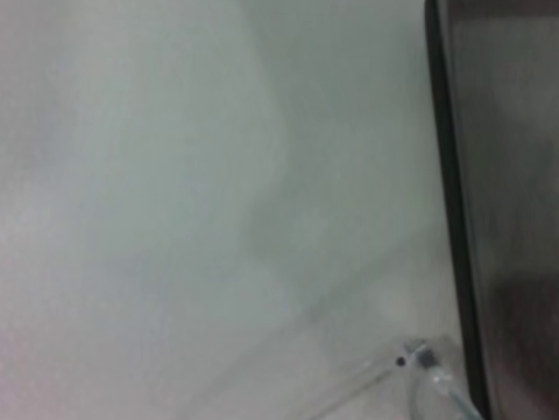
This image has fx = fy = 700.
How far from the camera would you say the spot at (126,366) is? Tell me briefly.
The camera is separated from the spot at (126,366) by 8.3 inches.
From where this photo was taken, how far away is the spot at (296,30)? Tell me briefly.
The distance from the camera to the spot at (296,30) is 9.4 inches.
how far away is the spot at (26,62) from the spot at (296,30)
Tell me briefly.
The straight-line distance between the spot at (296,30) and the spot at (26,62) is 3.6 inches.
Quick one: depth of the spot at (452,237)? Tell me briefly.
Measured from the camera, the spot at (452,237) is 8.6 inches away.
I'd like the distance from the camera to the spot at (47,84). Tell me briefly.
The spot at (47,84) sits 9.2 inches from the camera.
What distance separates the spot at (26,62) from the camera? Tell me briefly.
Measured from the camera, the spot at (26,62) is 9.3 inches away.
I'd like the distance from the camera to the spot at (167,344). Tell me briefly.
The z-distance from the camera to the spot at (167,344) is 8.4 inches.
